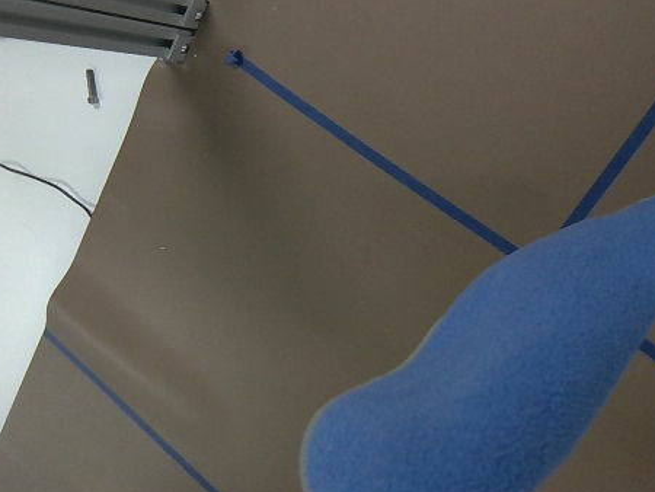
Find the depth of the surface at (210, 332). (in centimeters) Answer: about 68.1 cm
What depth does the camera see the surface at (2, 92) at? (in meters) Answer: about 0.909 m
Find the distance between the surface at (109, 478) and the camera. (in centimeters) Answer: about 78.4 cm
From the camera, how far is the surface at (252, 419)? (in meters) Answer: about 0.674 m
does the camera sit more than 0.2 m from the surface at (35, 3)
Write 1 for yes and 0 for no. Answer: 1
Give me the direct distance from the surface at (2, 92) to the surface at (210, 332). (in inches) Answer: about 19.1 in
